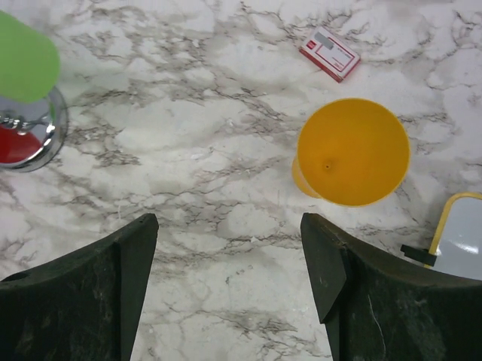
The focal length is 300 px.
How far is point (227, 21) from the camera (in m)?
0.404
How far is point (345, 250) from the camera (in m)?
0.093
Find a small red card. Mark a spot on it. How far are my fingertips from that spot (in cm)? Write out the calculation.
Where the fingertips would meet: at (228, 218), depth ≈ 14.9 cm
Small red card: at (329, 53), depth ≈ 37.4 cm
Ahead = object depth - fingertip depth = 37.4 - 14.9 = 22.5 cm
Right of the fingertips ≈ 11.7 cm
Down from the fingertips ≈ -18.2 cm
Total distance = √(ahead² + right² + down²) = √(22.5² + 11.7² + (-18.2)²) = 31.2 cm
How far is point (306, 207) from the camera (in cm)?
38.6
